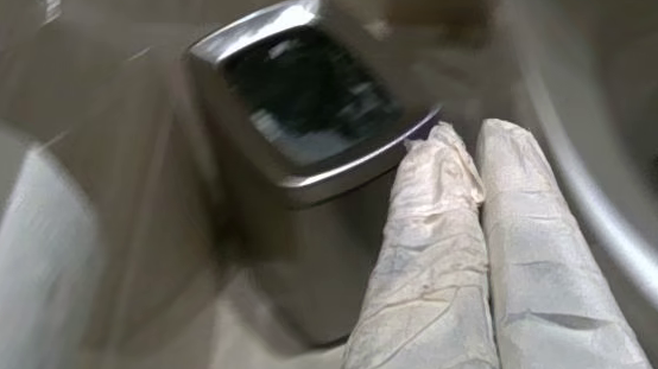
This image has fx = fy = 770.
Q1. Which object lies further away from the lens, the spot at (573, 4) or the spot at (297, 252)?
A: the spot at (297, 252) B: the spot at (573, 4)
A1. A: the spot at (297, 252)

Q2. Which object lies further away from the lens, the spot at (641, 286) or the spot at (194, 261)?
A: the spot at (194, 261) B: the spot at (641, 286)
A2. A: the spot at (194, 261)

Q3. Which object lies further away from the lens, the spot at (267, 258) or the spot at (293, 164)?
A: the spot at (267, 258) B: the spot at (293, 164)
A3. A: the spot at (267, 258)

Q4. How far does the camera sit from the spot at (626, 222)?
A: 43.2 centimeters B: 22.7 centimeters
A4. A: 43.2 centimeters

